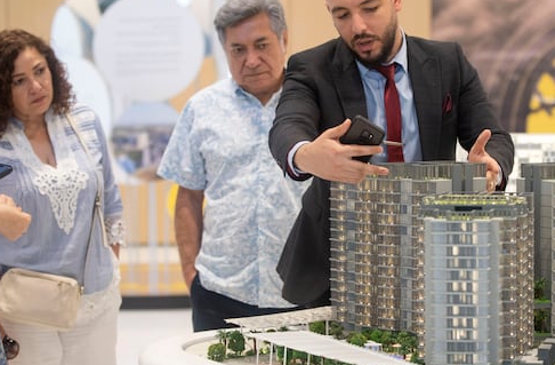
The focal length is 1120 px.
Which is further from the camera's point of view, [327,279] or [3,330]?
[3,330]

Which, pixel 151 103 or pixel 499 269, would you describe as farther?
pixel 151 103

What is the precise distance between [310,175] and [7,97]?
1397mm

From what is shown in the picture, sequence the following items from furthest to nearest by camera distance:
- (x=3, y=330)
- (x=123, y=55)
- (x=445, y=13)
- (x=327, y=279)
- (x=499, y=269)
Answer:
(x=445, y=13)
(x=123, y=55)
(x=3, y=330)
(x=327, y=279)
(x=499, y=269)

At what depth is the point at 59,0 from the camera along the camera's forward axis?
29.7 feet

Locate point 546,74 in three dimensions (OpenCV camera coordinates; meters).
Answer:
(2.52, -1.01, 10.36)

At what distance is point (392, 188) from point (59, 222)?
1524mm

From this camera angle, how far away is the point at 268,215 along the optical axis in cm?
368

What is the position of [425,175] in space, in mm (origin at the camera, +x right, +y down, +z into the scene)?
(309, -14, 2327)

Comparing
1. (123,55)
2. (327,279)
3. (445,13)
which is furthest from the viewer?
(445,13)

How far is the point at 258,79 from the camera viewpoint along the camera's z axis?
370 cm

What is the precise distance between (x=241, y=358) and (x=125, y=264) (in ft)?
19.5

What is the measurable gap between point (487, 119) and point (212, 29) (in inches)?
197

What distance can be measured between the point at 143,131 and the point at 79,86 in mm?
544

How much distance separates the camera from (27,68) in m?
3.59

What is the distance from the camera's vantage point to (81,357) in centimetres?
359

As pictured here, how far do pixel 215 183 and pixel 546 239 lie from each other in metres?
1.73

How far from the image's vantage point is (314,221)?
2821mm

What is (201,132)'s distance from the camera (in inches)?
149

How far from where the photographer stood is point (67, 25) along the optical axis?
815cm

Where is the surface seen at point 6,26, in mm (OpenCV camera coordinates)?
(-2161, -1239, 9034)

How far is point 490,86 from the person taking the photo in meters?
10.4
